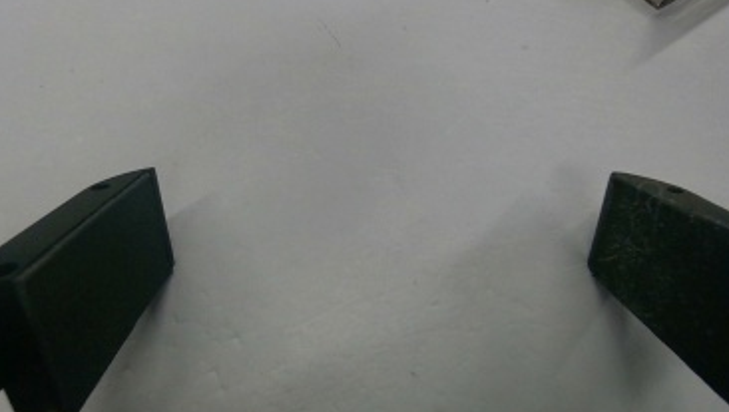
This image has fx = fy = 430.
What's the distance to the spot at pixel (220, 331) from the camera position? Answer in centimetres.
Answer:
11.9cm
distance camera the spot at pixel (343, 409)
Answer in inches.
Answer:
4.5in
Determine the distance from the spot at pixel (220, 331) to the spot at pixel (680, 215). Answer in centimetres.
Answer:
11.0cm
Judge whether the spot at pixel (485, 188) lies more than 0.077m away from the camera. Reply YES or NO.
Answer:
YES
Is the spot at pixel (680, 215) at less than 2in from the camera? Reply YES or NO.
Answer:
NO
